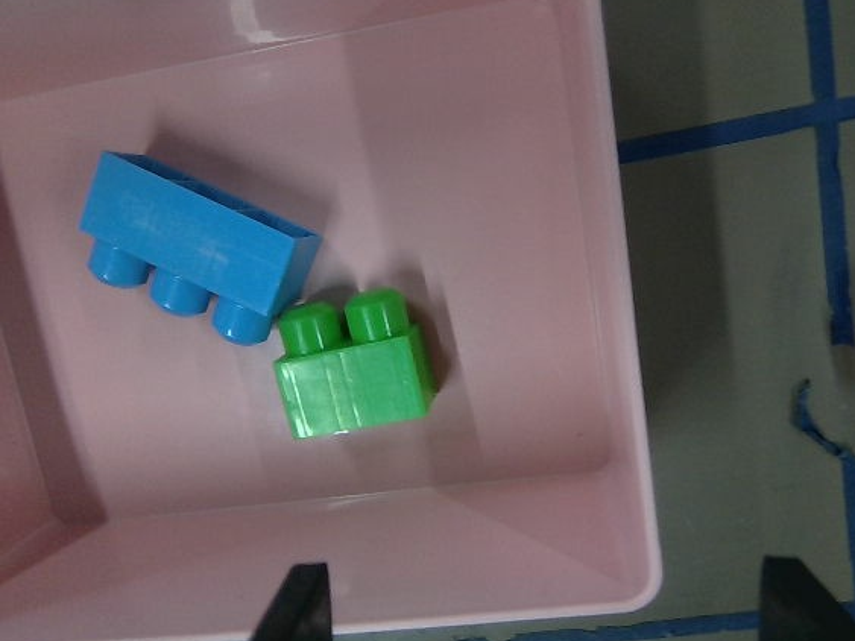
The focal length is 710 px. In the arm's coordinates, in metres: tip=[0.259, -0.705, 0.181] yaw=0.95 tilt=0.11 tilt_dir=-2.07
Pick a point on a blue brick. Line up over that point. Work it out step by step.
Blue brick: at (149, 216)
Going straight down, the gripper lands at: (554, 395)
Offset right in the image ≈ -0.172 m
Offset up in the image ≈ 0.089 m
Image right, in the arm's axes = (cos(yaw), sin(yaw)) = (cos(0.95), sin(0.95)) = (0.582, 0.813)
Image up, in the arm's axes = (-sin(yaw), cos(yaw)) = (-0.813, 0.582)
Move = offset right × image right + offset up × image up = -0.172 × (0.582, 0.813) + 0.089 × (-0.813, 0.582) = (-0.172, -0.088) m
Goal = tip + move = (0.259, -0.705) + (-0.172, -0.088) = (0.087, -0.793) m
Length of the move = √((-0.172)² + (-0.088)²) = 0.193 m
Already lined up (within 0.02 m)? 0.193 ≥ 0.02, so no
